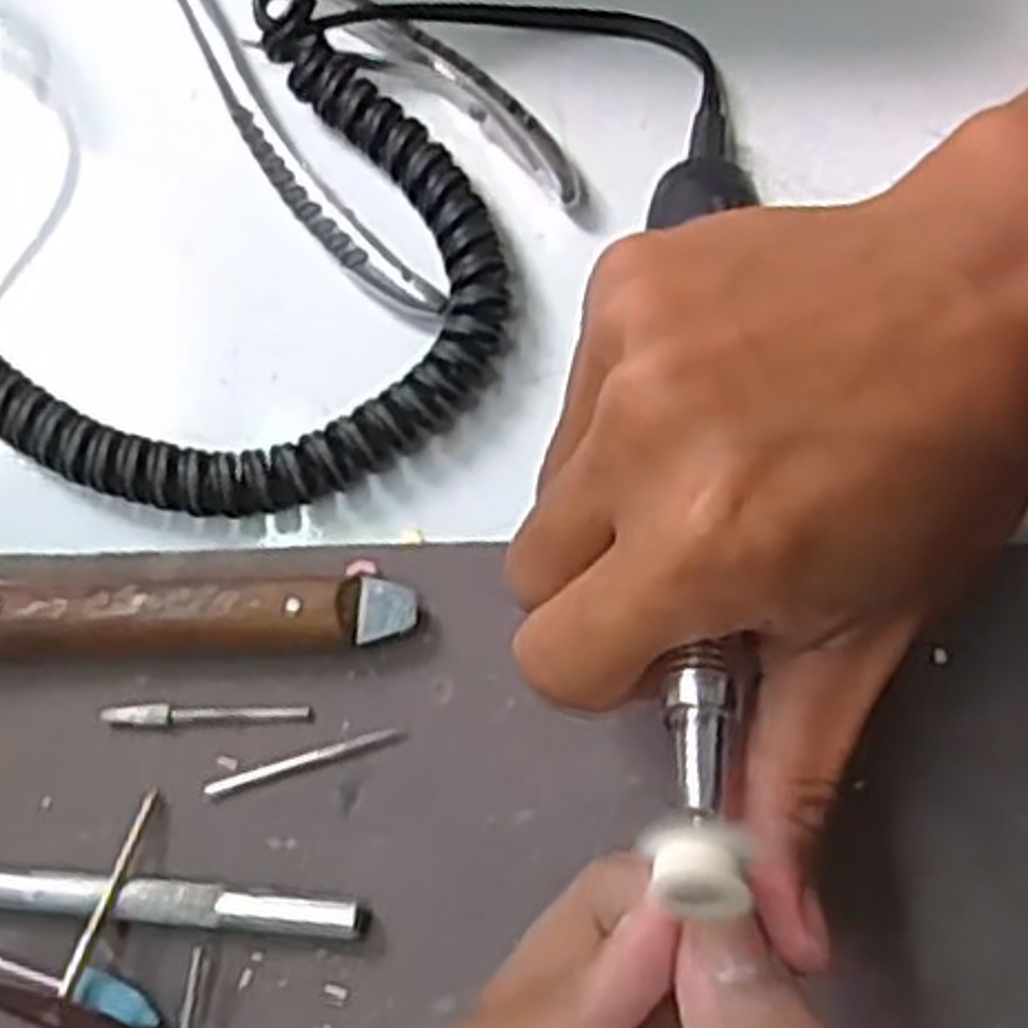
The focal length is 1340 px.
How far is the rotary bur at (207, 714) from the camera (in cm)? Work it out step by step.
Edge pixels: (100, 715), (313, 715)
True size ~ 4.5 cm
Size in the image = 313 - 100 = 213 px
Depth = focal length * true size / size in the image = 1340 * 4.5 / 213 = 28.3 cm
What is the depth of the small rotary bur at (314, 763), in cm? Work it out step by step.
Edge pixels: (203, 795), (403, 732)
True size ~ 4.4 cm
Size in the image = sqrt((403 - 203)**2 + (795 - 732)**2) = 210 px
Depth = focal length * true size / size in the image = 1340 * 4.4 / 210 = 28.1 cm
